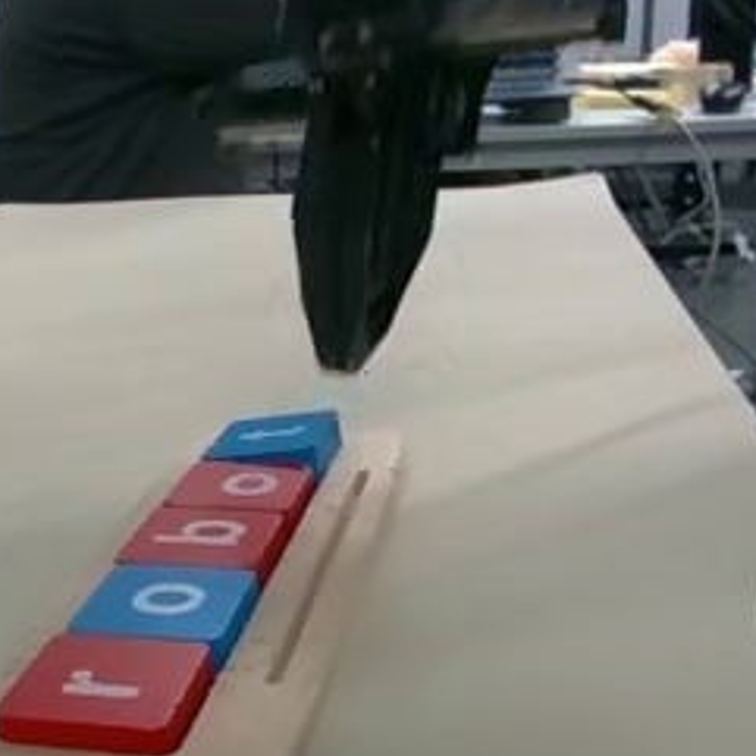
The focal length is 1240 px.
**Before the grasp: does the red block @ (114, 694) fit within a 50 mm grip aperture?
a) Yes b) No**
a

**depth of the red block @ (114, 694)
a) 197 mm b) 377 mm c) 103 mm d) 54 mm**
a

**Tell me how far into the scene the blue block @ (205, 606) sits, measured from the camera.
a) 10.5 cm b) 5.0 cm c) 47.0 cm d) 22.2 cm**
d

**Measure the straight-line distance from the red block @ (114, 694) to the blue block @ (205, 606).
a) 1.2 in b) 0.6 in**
a

